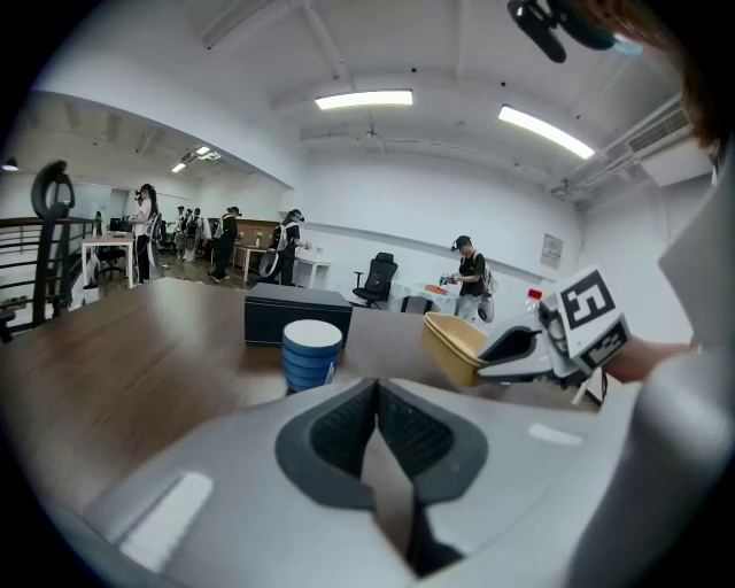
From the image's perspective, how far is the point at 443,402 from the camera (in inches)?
2.80

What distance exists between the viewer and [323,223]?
3.557 meters

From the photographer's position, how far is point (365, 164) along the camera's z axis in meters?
3.168

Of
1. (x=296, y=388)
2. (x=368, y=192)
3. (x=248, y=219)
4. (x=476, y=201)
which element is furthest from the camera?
(x=248, y=219)

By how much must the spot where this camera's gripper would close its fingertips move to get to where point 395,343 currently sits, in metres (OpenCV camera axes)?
(0.058, 0.086, 0.350)

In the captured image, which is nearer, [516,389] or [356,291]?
[516,389]

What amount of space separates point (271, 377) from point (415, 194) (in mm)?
3599

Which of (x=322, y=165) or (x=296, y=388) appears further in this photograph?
(x=322, y=165)

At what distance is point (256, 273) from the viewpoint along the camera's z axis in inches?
153.63

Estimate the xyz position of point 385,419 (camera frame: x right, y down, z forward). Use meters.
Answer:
(0.008, 0.078, 0.092)

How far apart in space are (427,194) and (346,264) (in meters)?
2.159

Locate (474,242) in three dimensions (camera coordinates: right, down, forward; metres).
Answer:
(1.918, -0.933, 2.864)

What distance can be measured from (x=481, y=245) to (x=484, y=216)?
55.8 cm

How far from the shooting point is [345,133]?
2.633 m

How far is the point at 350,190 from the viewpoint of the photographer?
10.878 feet

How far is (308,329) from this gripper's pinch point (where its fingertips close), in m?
0.154

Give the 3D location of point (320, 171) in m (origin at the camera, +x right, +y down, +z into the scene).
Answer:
(-1.159, -2.800, 3.416)

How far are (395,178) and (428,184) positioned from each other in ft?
2.194

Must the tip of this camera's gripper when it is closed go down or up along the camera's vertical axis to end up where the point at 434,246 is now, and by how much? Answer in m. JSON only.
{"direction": "up", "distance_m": 0.945}

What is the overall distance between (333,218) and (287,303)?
363.0 centimetres

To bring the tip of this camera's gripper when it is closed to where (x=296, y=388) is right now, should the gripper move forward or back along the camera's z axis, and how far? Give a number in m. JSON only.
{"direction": "forward", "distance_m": 0.100}

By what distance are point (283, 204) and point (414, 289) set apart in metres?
3.685

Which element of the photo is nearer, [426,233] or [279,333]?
[279,333]

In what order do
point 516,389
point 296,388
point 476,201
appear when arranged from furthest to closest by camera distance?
point 476,201
point 516,389
point 296,388

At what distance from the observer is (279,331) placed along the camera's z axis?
309 mm

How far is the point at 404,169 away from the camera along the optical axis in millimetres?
3000

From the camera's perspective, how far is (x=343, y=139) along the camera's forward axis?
9.276 feet
